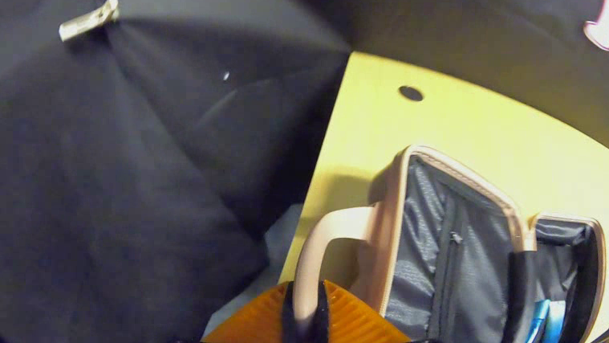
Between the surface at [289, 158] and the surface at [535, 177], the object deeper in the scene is the surface at [289, 158].
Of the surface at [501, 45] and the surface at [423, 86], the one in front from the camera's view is the surface at [501, 45].
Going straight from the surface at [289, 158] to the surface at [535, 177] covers 25 inches.
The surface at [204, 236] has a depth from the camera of 19 inches.
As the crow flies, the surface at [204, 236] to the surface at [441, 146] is 19 inches.
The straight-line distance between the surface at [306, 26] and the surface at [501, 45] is 17 inches.
